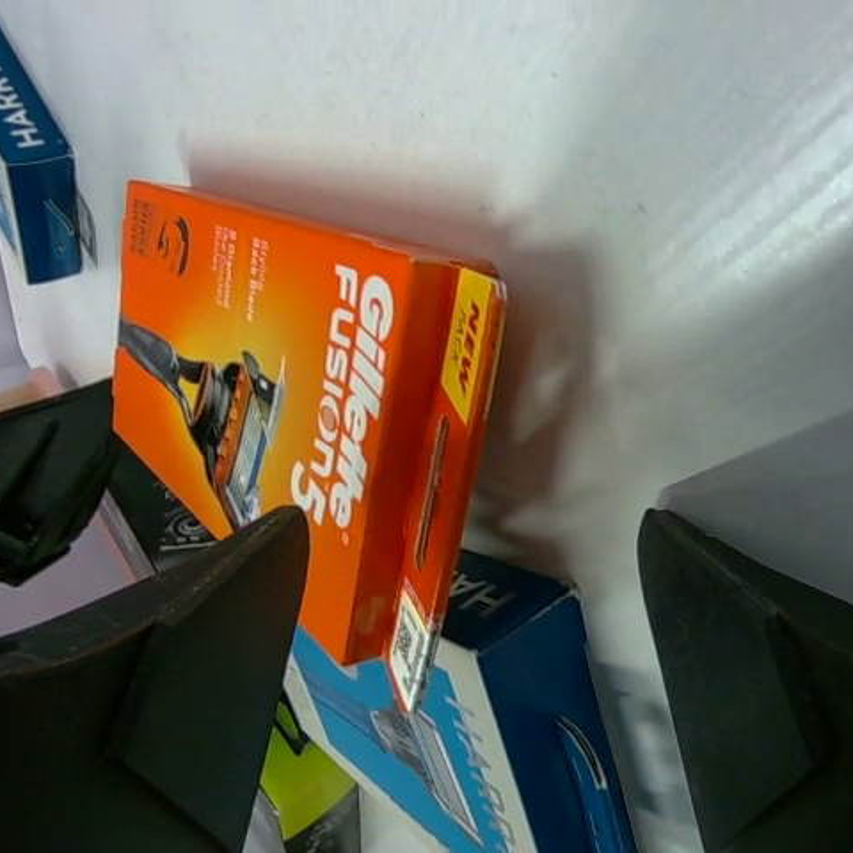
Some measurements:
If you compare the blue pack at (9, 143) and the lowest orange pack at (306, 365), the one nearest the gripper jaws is the lowest orange pack.
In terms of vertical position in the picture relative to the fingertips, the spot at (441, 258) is further up.
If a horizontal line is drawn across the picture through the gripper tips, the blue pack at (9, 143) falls above it.
